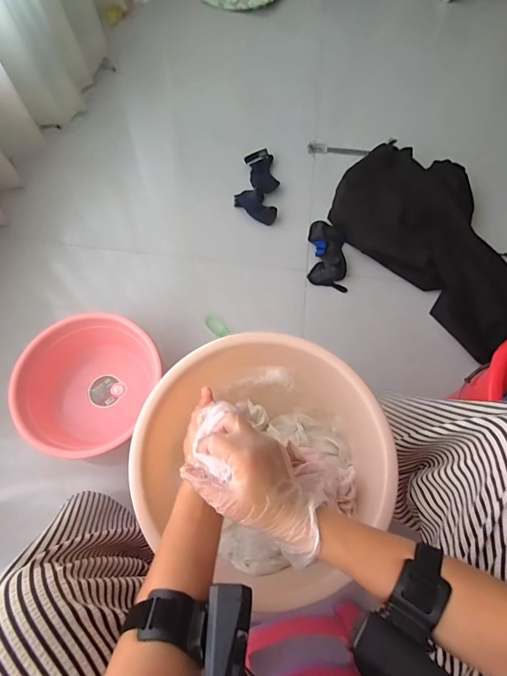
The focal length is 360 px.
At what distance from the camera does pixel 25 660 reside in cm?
27.0

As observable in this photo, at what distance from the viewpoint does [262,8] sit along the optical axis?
1457 mm

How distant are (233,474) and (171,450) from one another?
174 mm

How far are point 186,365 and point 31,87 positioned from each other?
41.05 inches

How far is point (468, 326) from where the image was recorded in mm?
898

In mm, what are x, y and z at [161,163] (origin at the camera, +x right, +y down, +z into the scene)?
(-465, -878, 1849)

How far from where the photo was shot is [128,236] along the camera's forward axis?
1.788 metres

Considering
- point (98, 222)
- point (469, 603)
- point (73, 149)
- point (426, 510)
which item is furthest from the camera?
point (98, 222)

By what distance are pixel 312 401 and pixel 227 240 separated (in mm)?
626

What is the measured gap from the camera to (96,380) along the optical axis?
83.5 centimetres

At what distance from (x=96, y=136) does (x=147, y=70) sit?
454 millimetres

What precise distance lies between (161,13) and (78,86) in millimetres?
571

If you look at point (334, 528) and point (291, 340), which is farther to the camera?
point (291, 340)

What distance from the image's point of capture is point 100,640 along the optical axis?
0.998ft

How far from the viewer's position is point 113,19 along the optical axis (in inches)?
54.41

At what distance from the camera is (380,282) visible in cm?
95.7

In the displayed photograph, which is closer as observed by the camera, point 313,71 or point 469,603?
point 469,603

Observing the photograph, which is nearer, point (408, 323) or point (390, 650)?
point (390, 650)

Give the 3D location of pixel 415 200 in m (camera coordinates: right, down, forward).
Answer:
(0.399, -0.340, 0.926)

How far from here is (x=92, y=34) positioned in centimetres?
117.5

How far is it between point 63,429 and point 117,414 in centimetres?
11.2

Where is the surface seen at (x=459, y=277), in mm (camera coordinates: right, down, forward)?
(505, -147, 918)

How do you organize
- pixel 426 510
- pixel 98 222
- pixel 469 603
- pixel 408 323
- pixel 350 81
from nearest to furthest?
pixel 469 603 → pixel 426 510 → pixel 408 323 → pixel 98 222 → pixel 350 81
